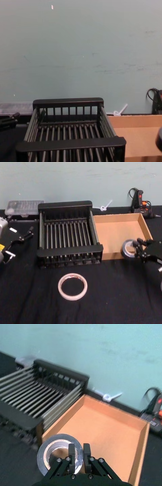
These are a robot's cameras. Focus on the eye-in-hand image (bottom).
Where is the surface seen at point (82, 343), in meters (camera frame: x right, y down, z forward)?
(0.005, -0.212, 0.459)

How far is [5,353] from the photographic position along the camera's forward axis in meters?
0.729

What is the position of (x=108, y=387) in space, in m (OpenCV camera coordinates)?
(0.100, -0.061, 0.484)

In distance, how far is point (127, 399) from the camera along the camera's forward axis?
0.465m

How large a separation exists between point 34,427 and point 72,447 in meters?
0.099

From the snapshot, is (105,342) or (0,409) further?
(105,342)

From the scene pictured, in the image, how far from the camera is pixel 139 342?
1.205 feet

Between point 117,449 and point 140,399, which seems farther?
point 140,399

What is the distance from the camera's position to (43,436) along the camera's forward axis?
0.277 m

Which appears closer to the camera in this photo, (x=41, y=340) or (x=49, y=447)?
(x=49, y=447)

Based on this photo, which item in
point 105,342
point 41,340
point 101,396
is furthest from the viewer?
point 41,340

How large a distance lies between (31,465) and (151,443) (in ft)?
0.989

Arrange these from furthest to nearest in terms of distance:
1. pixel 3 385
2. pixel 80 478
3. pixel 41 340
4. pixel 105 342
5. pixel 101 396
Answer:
pixel 41 340 → pixel 101 396 → pixel 105 342 → pixel 3 385 → pixel 80 478

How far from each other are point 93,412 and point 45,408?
14.9 centimetres

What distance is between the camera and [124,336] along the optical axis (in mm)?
380

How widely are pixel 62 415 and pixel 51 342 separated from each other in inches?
13.61

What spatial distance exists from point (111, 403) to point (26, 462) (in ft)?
1.079

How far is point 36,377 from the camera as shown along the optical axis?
49.4cm

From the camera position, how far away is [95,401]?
410 millimetres

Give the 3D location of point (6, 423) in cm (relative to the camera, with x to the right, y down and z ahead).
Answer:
(-18.3, 4.5, 31.5)

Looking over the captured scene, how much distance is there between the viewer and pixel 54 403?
42.2cm

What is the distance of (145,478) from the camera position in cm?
27.9

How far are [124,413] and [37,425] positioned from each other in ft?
0.815
